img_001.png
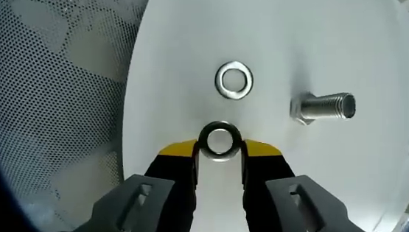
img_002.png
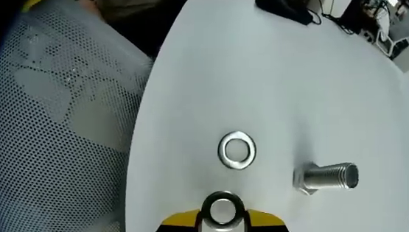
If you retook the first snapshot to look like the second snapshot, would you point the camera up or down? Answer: Up
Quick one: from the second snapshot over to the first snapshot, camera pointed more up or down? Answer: Down
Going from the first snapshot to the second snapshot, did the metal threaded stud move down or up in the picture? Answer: Down
